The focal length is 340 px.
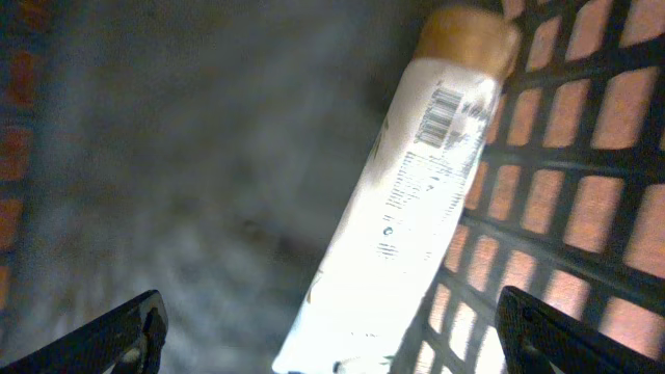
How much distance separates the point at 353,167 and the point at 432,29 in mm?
84

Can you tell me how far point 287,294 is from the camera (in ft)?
0.70

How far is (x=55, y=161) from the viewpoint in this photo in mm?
189

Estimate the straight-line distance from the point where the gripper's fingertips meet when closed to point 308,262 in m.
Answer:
0.12

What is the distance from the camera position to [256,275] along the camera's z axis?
8.28 inches

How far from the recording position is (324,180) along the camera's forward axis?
8.01 inches

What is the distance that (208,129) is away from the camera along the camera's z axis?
19.8cm

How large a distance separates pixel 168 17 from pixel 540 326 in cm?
21.9

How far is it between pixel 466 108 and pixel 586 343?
12.0 centimetres

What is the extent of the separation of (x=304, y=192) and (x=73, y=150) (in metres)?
0.13

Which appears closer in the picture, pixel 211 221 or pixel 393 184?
pixel 393 184

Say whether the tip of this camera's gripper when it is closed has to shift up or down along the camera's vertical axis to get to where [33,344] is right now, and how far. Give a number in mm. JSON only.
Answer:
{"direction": "down", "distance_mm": 61}

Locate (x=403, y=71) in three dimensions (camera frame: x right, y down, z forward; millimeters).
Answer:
(40, -67, 194)

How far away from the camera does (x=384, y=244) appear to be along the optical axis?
17.5 cm

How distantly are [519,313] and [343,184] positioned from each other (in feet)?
0.43

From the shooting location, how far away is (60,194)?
0.19 m

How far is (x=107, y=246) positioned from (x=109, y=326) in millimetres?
153

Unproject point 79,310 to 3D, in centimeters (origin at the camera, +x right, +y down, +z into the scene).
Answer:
(-15.7, 7.5, 20.5)

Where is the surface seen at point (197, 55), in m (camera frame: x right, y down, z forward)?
(-0.078, -0.076, 0.192)

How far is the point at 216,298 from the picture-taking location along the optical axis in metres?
0.21

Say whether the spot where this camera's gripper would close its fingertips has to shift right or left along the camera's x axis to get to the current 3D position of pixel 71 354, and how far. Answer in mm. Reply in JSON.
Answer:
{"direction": "left", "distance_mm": 51}

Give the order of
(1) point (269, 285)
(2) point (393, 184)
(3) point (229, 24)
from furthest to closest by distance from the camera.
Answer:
(1) point (269, 285), (3) point (229, 24), (2) point (393, 184)

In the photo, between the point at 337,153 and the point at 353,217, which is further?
the point at 337,153

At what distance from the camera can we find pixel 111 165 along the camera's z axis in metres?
0.20

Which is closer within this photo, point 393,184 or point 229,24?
point 393,184

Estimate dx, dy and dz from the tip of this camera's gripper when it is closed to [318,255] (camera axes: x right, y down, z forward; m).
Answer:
(-0.009, 0.007, 0.112)

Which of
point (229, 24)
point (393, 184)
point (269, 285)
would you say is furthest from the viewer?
point (269, 285)
